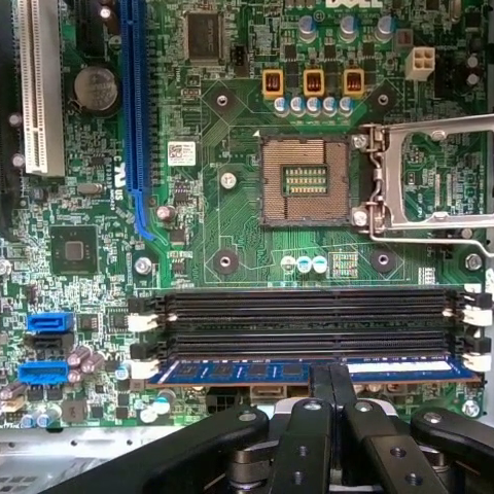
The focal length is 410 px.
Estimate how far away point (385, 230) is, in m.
0.187
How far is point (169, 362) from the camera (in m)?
0.185
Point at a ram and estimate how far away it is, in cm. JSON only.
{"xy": [247, 372], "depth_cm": 17.6}
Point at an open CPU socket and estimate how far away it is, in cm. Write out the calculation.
Location: (301, 180)
Opposite edges: (262, 181), (348, 181)
Apparent size = 348 − 262 = 86 px
Real size ≈ 4.0 cm
Distance from the camera = focal length × real size / apparent size = 410 × 4.0 / 86 = 19.1 cm
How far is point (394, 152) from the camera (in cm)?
18.6
